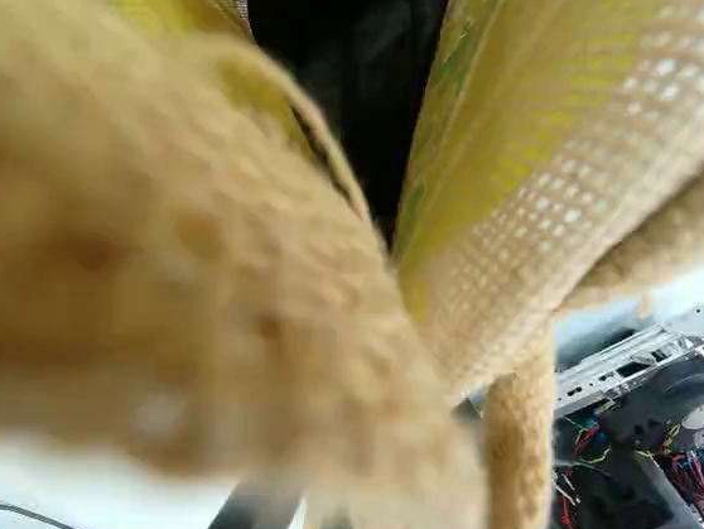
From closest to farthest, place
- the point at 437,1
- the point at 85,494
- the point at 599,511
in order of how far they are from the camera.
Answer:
the point at 437,1 < the point at 599,511 < the point at 85,494

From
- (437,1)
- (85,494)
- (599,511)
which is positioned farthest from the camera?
(85,494)

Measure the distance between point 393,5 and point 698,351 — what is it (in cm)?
56.2

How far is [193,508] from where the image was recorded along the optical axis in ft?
2.345

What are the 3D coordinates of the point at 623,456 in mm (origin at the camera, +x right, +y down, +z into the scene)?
(393, 278, 384)

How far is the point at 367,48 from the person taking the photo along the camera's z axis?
26.5 centimetres

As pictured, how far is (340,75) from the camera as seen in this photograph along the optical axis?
0.909 ft

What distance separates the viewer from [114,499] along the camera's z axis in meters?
0.698

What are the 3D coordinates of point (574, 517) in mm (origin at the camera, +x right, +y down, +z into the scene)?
(311, 355, 375)

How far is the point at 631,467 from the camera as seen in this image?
1.234 feet

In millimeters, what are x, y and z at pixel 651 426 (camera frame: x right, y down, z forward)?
(409, 221, 360)

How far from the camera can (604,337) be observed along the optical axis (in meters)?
0.454

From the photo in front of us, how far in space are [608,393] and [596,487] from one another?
0.133 m

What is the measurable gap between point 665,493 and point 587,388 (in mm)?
161

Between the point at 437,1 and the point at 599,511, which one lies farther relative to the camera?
the point at 599,511

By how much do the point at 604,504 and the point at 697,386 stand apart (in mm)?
203

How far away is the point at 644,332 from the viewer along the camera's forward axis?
0.406 m

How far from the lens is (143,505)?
712 millimetres

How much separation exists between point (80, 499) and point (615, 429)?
1.093 meters

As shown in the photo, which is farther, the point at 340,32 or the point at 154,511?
the point at 154,511

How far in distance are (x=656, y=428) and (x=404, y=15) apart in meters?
0.580

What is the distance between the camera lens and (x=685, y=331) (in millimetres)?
361
